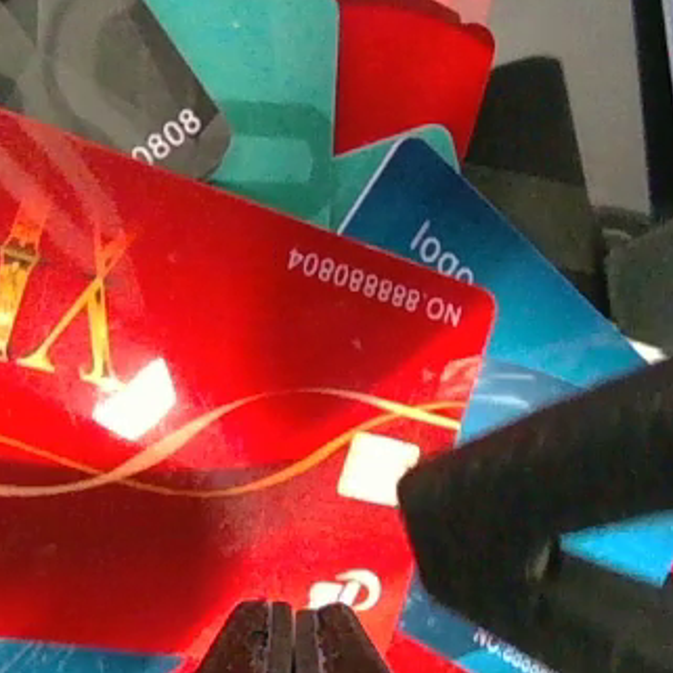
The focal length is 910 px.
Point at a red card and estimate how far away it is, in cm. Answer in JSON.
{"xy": [89, 388], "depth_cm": 9.8}
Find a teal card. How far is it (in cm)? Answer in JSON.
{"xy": [359, 162], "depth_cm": 11.3}
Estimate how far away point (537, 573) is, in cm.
8.2
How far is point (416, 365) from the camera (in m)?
0.118
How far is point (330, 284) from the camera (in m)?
0.110
